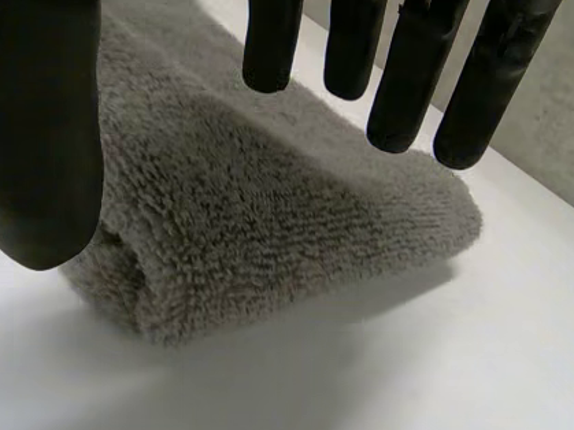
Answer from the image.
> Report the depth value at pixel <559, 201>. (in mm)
I'd say 584 millimeters.
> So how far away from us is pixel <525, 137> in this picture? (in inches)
Its depth is about 24.6 inches.
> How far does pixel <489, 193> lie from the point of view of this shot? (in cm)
It's 46.7 centimeters away.
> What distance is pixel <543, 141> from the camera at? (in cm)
Depth: 61.5 centimeters.
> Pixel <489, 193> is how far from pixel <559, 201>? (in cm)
That's roughly 16.6 centimeters.
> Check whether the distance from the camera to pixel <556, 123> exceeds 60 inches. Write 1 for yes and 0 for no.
0
